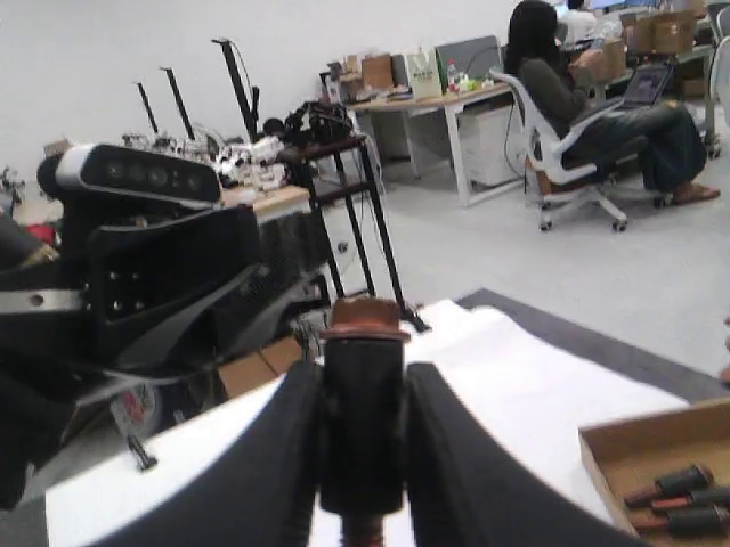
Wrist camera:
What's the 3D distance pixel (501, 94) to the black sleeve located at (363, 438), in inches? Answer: Around 171.1 inches.
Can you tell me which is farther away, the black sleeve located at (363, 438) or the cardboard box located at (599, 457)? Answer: The farther one is the cardboard box.
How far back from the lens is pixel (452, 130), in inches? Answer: The camera is 157.0 inches from pixel (452, 130).
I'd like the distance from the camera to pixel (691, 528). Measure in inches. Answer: I'd say 16.7 inches.
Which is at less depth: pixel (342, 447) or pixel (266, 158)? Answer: Pixel (342, 447).
